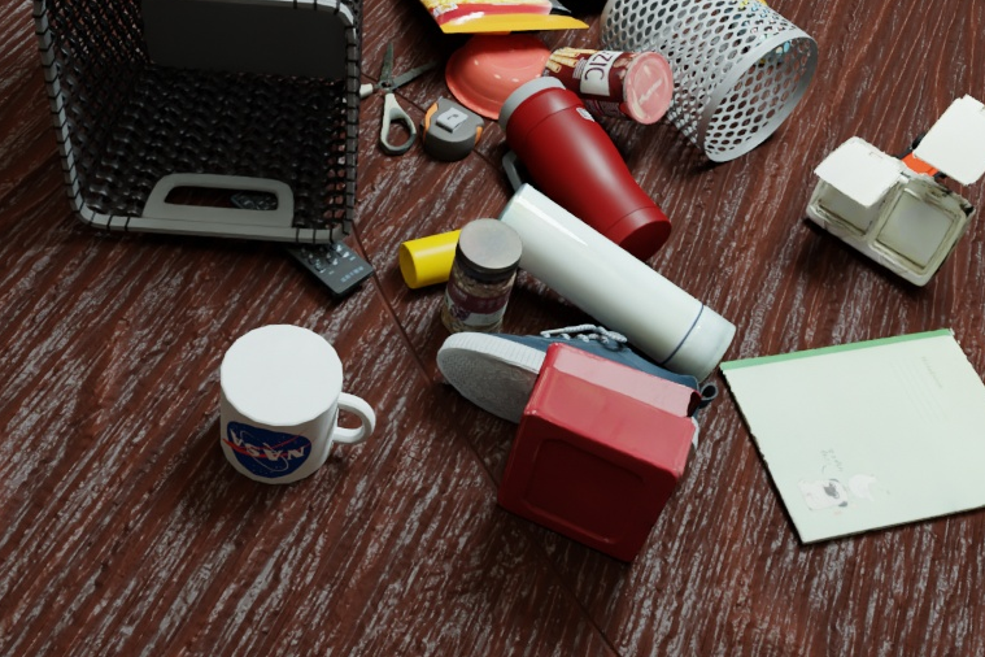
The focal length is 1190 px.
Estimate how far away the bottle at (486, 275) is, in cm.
103.6
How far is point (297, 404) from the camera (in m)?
0.888
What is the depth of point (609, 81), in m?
1.182
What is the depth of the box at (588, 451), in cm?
91.5
